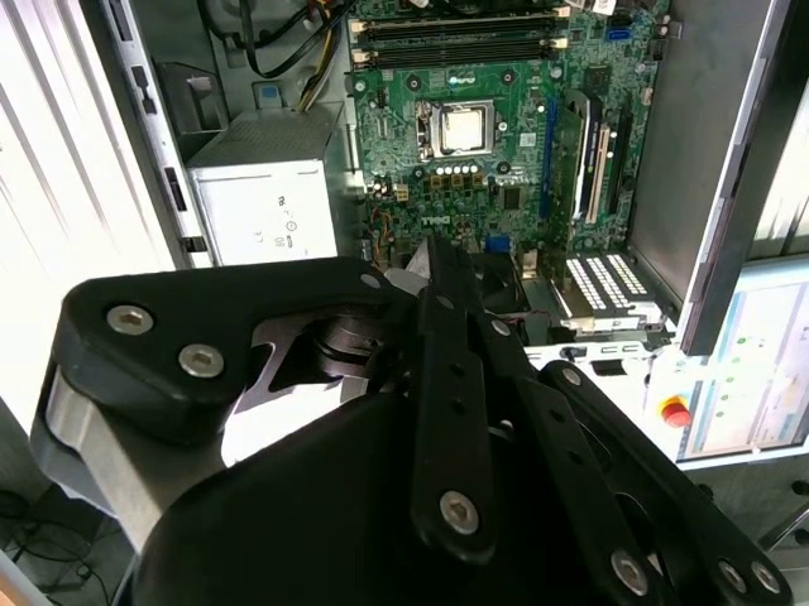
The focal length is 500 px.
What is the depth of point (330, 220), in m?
0.313
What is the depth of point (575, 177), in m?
0.370
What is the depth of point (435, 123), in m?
0.413
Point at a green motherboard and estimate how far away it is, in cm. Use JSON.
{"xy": [501, 125], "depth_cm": 41.8}
